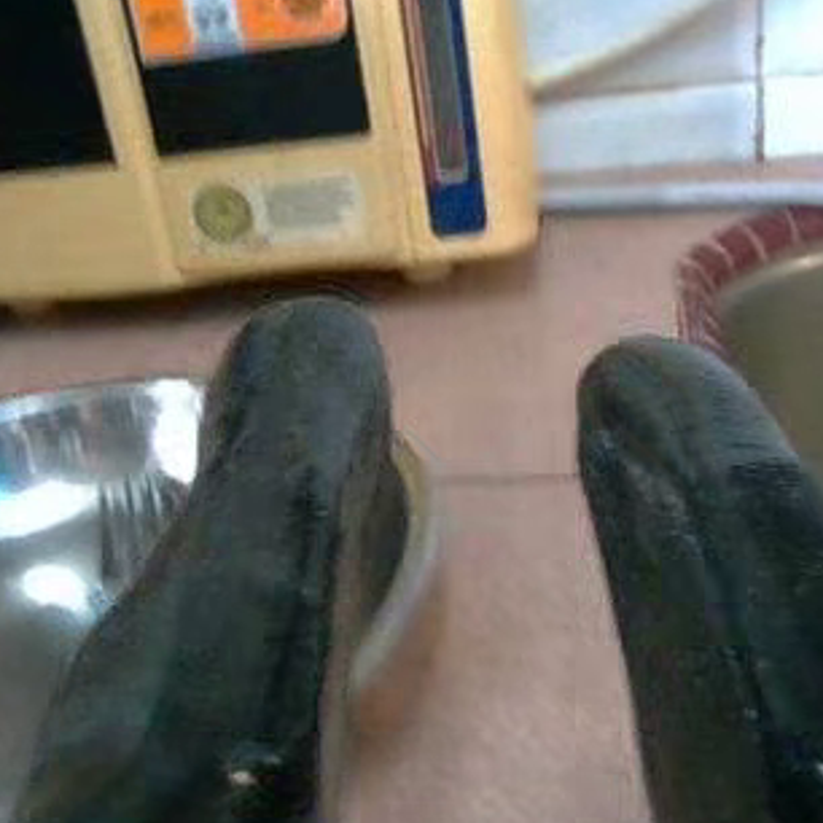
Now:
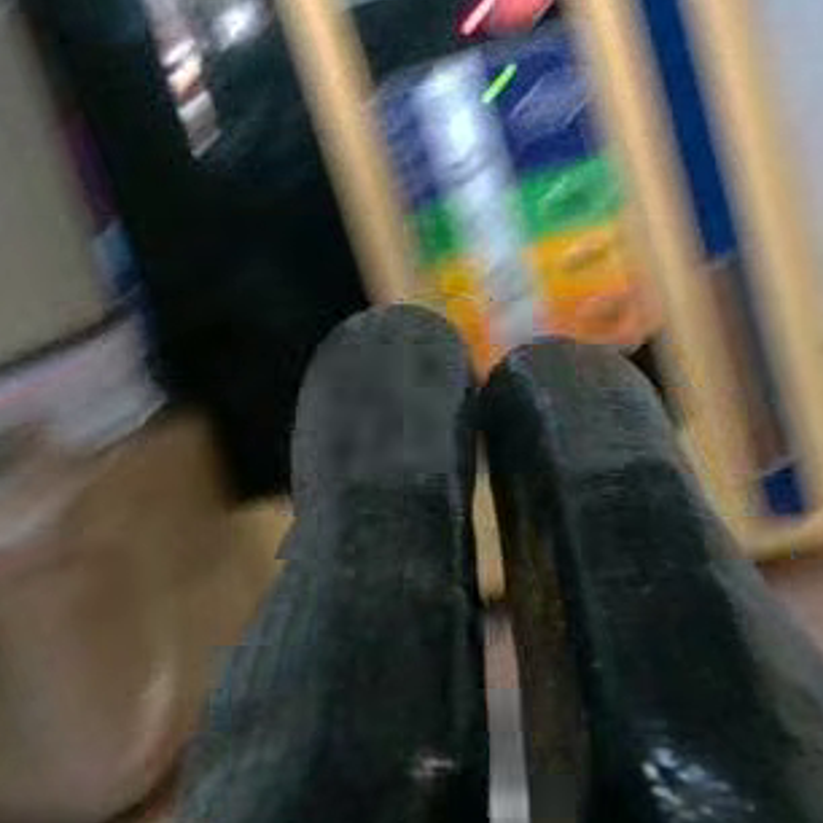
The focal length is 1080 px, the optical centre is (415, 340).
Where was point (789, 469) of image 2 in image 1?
[467, 183]
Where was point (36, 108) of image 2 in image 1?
out of view
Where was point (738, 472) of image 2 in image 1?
[425, 185]
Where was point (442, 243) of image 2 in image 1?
out of view
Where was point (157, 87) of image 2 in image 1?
out of view
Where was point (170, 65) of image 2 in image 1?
out of view
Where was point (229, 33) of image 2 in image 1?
out of view
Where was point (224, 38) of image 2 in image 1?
out of view
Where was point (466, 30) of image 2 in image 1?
out of view
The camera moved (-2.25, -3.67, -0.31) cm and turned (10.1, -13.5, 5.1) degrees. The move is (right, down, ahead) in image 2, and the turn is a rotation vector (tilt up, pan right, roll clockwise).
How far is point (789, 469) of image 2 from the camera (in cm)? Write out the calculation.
In image 1: (467, 183)
Lens distortion: small
With the camera's turn undone = (467, 183) rotated by (-10.1, 13.5, -5.1) degrees = (722, 357)
Parallax in y = 357 - 469 = -112 px
Pixels from centre = 357 - 340 = 17 px
Depth = (focal length × move down - pixels from centre × move ahead) / parallax = (1080 × (-3.67) - 17 × (-0.31)) / (-112) = (-3963.6 - (-5.27)) / (-112) = -3958.33 / (-112) = 35.3 cm
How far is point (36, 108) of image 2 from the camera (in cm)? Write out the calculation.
In image 1: out of view, so can't triangulate
Depth by eye ≈ 39.4 cm
